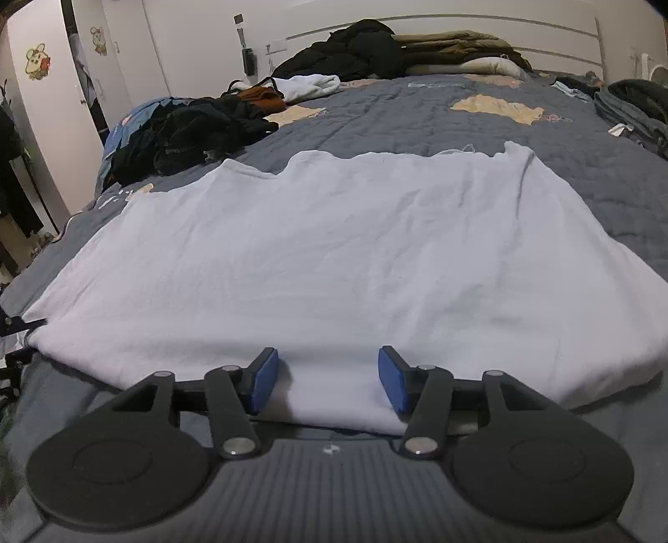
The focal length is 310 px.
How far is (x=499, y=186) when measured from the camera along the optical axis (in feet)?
0.741

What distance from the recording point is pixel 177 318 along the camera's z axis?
0.624 ft

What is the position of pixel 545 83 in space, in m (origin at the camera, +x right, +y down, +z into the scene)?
(0.835, -0.770, 0.804)

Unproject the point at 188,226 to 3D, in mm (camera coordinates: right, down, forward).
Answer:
(-144, -56, 290)

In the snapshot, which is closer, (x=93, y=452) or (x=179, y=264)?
(x=93, y=452)

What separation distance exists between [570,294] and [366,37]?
53.12 inches

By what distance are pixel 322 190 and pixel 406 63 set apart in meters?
1.115

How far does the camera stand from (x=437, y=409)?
7.3 centimetres

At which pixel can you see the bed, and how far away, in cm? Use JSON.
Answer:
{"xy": [480, 125], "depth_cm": 42.7}

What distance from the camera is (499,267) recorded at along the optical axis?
165 mm

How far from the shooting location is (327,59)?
1091 millimetres

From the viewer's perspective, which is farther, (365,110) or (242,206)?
(365,110)

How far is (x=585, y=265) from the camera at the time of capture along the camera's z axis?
0.471ft

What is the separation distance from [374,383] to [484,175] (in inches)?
8.53

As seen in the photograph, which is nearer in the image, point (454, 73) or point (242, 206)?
point (242, 206)

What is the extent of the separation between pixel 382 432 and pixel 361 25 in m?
1.555

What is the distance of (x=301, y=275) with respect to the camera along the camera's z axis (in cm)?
20.0

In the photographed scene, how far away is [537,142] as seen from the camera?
1.136ft
